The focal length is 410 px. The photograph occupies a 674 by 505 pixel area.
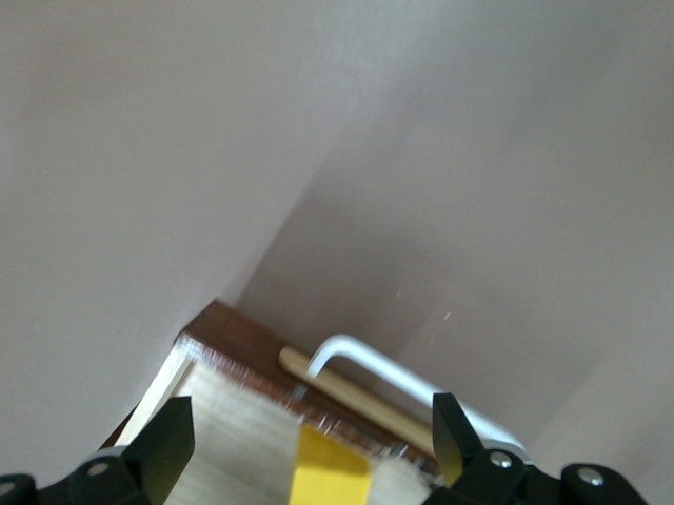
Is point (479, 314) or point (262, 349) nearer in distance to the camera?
point (262, 349)

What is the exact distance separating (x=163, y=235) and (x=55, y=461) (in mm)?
282

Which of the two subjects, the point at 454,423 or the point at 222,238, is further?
the point at 222,238

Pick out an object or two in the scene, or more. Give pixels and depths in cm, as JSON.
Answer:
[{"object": "handle", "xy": [383, 365], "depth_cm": 26.5}, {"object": "yellow block", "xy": [329, 473], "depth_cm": 25.4}]

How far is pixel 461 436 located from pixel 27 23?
467 mm

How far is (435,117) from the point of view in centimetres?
37.4

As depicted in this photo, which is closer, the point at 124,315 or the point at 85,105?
the point at 85,105

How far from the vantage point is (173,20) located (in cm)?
35.7

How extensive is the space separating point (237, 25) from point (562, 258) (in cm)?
37.5

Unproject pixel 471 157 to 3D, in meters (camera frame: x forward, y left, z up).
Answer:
(0.381, -0.123, 0.091)

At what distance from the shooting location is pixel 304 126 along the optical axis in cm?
37.5

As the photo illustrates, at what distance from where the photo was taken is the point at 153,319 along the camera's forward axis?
40.8 centimetres

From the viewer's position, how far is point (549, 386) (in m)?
0.427

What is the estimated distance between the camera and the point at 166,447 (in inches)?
4.98

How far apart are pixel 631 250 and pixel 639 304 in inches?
2.25

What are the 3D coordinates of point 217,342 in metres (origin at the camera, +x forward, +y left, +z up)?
(0.233, 0.070, -0.051)

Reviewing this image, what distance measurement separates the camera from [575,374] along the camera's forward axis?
42.4 centimetres

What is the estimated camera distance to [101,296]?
40.2 centimetres
